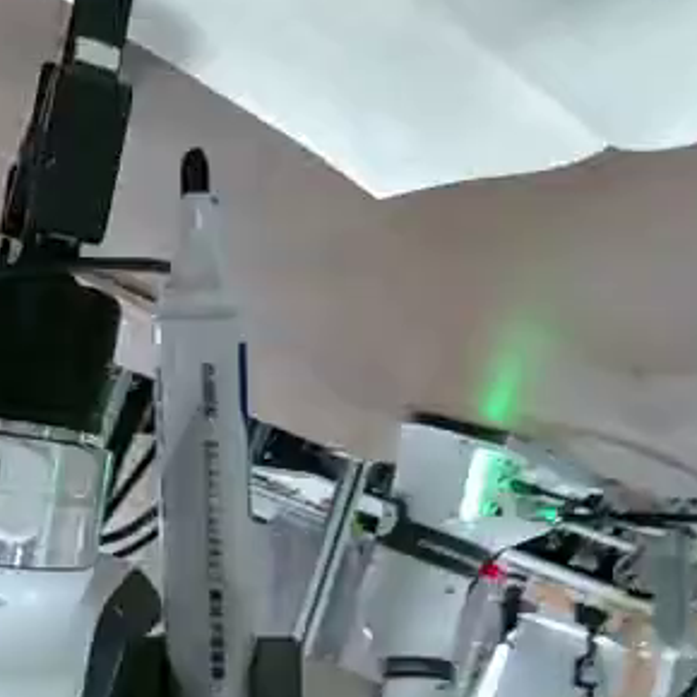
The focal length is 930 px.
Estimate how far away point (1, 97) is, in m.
0.533
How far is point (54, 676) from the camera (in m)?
0.346
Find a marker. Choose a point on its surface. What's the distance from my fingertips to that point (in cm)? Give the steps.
Where the fingertips would meet: at (218, 674), depth ≈ 15.6 cm
Marker: at (205, 457), depth ≈ 13.4 cm
Forward = object depth − fingertip depth = 13.4 − 15.6 = -2.2 cm
Right of the fingertips ≈ -0.1 cm
Down from the fingertips ≈ -3.9 cm
Distance = √(forward² + right² + down²) = √((-2.2)² + (-0.1)² + (-3.9)²) = 4.5 cm
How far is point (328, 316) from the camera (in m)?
0.760
